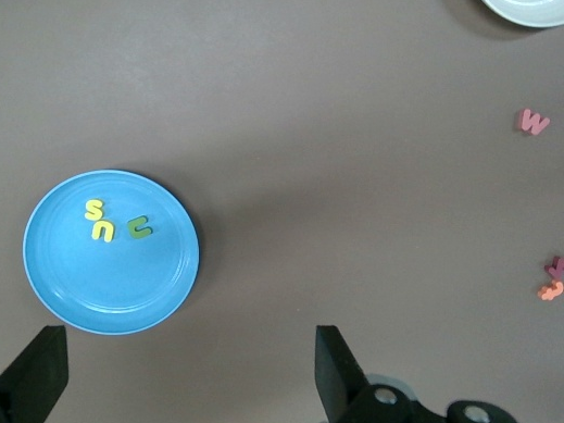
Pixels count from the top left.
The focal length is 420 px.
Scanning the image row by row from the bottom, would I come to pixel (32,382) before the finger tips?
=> Yes.
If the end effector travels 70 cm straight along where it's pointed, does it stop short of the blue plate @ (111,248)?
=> No.
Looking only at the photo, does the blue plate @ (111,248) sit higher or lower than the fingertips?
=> Higher.
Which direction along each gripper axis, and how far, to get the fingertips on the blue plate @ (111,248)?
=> Left by 11.8 cm, down by 5.4 cm, forward by 32.7 cm.
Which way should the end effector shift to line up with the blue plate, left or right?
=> left
